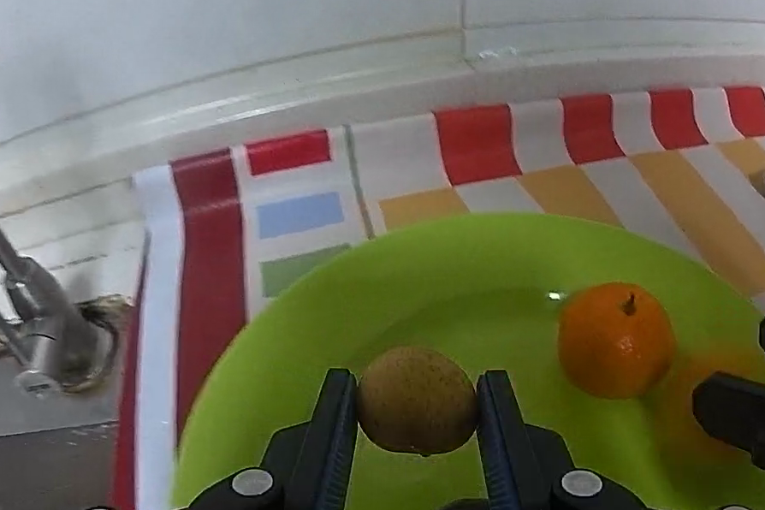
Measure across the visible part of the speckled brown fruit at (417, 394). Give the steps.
Physical size ≈ 2.4 cm
Edge pixels: (417, 345), (417, 454)
Size in the image = 454 − 345 = 109 px
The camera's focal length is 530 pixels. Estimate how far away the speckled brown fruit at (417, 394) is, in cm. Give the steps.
Distance = focal length × physical size / size in the image = 530 × 2.4 / 109 = 11.7 cm
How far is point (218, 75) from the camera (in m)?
0.237
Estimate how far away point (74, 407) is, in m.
0.194
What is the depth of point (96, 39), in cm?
20.2
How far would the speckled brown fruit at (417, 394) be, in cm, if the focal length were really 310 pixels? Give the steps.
Distance = focal length × physical size / size in the image = 310 × 2.4 / 109 = 6.8 cm
